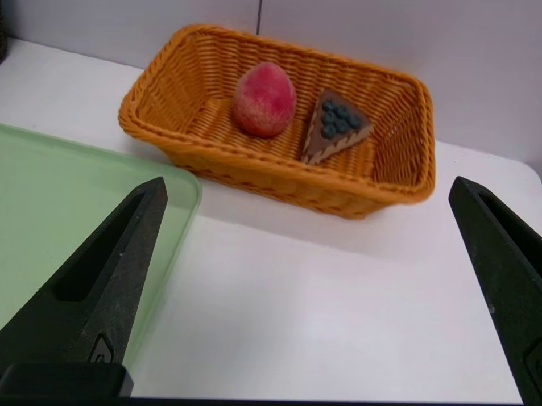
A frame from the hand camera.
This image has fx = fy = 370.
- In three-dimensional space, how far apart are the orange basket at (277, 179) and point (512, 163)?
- About 351 millimeters.
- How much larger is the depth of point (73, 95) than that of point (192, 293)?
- About 136 millimeters.
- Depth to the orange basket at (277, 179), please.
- About 357 millimeters.
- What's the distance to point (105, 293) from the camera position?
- About 76 millimeters.
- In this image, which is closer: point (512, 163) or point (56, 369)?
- Point (56, 369).
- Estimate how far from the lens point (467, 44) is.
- About 395 millimeters.
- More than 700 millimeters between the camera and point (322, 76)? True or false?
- False.
